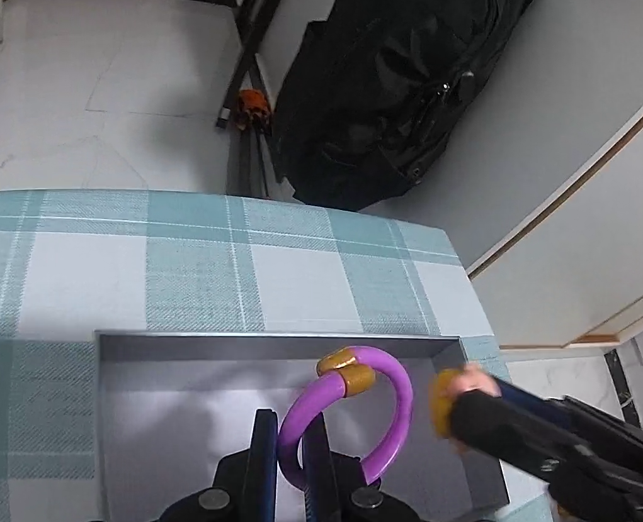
Which has the lower depth value, the teal checked tablecloth at column 36, row 291 or the black backpack at column 407, row 65? Reply in plain English. The teal checked tablecloth is nearer.
How big is the depth gap between the surface at column 233, row 49 and the grey tray at column 275, row 341? Measure in cm. Reply in plain English. Around 133.3 cm deeper.
Which would the camera see as farther away: the surface at column 53, row 181 or the surface at column 341, row 137? Reply in plain English. The surface at column 53, row 181.
what depth is the surface at column 17, row 220 at
Measure in cm. Reply in plain English. Its depth is about 19.0 cm.
distance from camera to the surface at column 375, row 180? Measure in cm. Reply in plain English. The camera is 48.1 cm from the surface at column 375, row 180.
